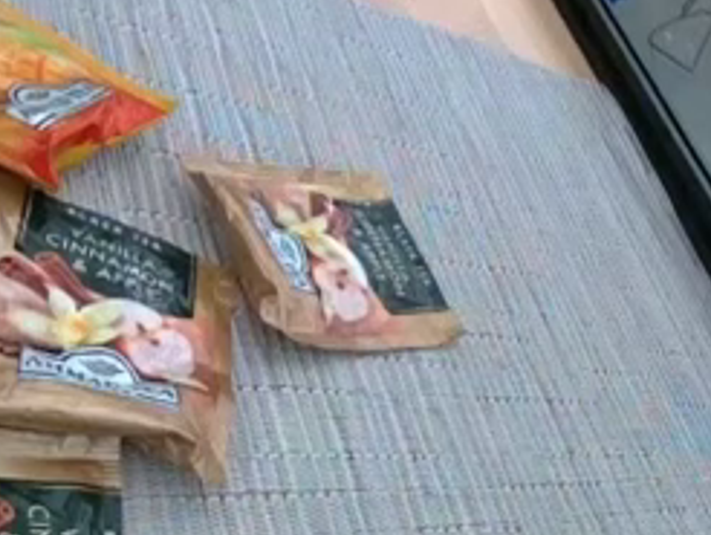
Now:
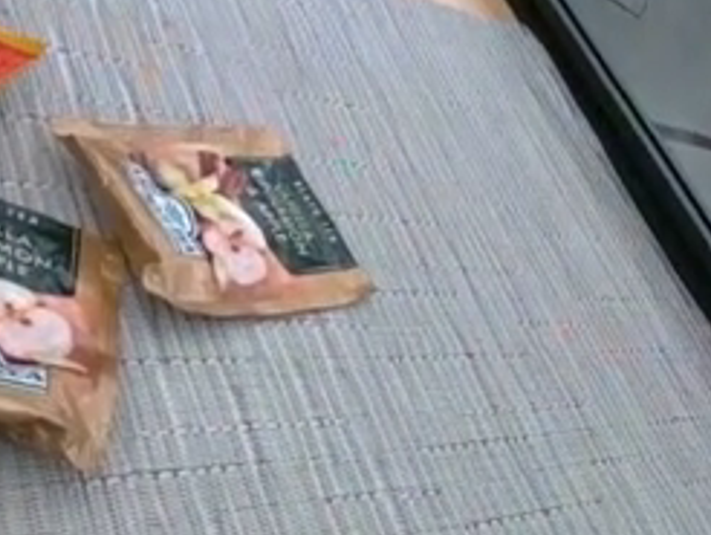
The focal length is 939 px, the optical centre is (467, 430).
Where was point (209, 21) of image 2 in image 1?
[319, 69]
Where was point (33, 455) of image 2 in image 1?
[161, 469]
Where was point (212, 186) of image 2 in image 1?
[321, 226]
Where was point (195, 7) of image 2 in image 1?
[306, 55]
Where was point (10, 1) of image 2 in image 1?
[145, 43]
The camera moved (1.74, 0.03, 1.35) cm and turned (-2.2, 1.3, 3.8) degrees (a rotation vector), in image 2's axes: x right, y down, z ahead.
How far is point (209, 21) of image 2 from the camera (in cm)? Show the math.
In image 1: (319, 69)
Lens distortion: small
With the camera's turn undone = (319, 69) rotated by (2.2, -1.3, -3.8) degrees = (269, 37)
Shift in x = 269 - 209 = 60 px
Pixels from centre = 269 - 467 = -198 px
Depth = (focal length · move right - pixels from centre · move ahead) / shift = (939 · 1.74 - (-198) · 1.35) / 60 = (1633.86 - (-267.3)) / 60 = 1901.16 / 60 = 31.7 cm
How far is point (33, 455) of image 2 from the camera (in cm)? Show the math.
In image 1: (161, 469)
Lens distortion: small
With the camera's turn undone = (161, 469) rotated by (2.2, -1.3, -3.8) degrees = (140, 454)
Shift in x = 140 - 33 = 107 px
Pixels from centre = 140 - 467 = -327 px
Depth = (focal length · move right - pixels from centre · move ahead) / shift = (939 · 1.74 - (-327) · 1.35) / 107 = (1633.86 - (-441.45)) / 107 = 2075.31 / 107 = 19.4 cm
